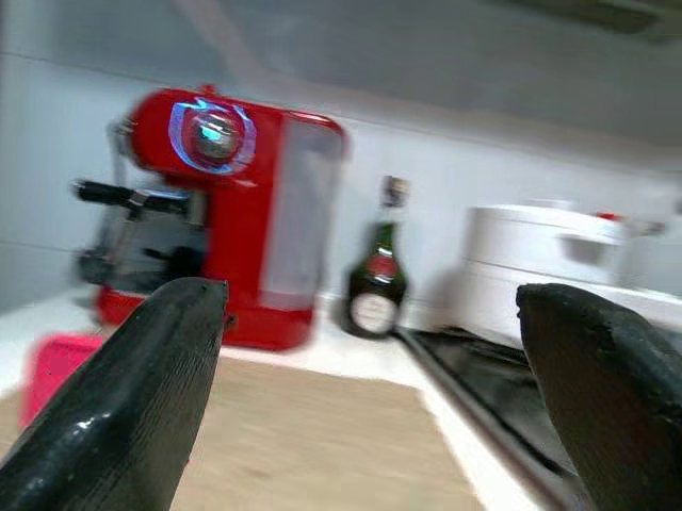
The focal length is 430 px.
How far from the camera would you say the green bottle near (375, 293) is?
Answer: 24.7in, roughly.
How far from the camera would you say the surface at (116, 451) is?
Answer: 2.2in, roughly.
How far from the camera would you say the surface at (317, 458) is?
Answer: 11.4in, roughly.
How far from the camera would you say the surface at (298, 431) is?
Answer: 12.7in, roughly.
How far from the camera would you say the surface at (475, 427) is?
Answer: 15.3in, roughly.
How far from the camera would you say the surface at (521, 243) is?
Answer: 20.3in, roughly.
